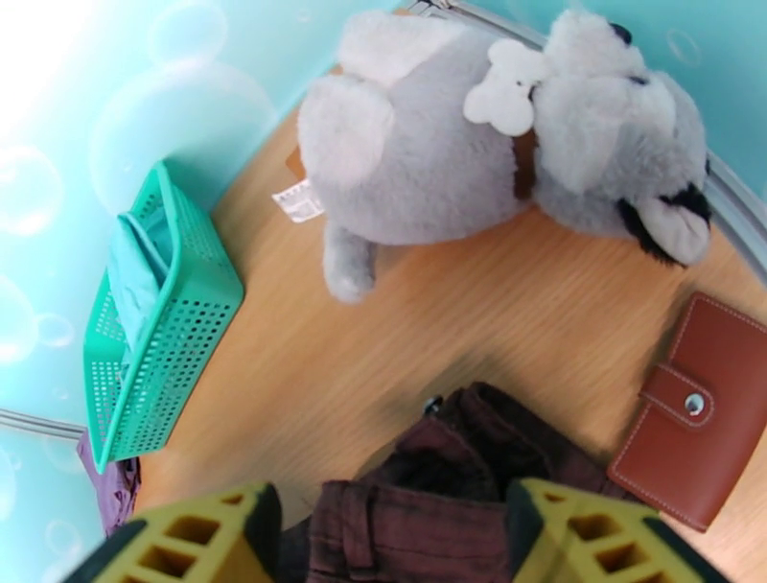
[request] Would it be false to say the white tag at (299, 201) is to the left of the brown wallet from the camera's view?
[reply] no
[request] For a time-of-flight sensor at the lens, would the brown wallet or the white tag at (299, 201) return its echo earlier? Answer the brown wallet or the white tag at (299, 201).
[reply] the brown wallet
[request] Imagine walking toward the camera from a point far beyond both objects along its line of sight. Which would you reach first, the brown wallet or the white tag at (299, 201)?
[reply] the white tag
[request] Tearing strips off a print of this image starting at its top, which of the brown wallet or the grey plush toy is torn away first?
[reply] the grey plush toy
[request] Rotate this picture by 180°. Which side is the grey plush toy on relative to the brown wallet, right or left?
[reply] right
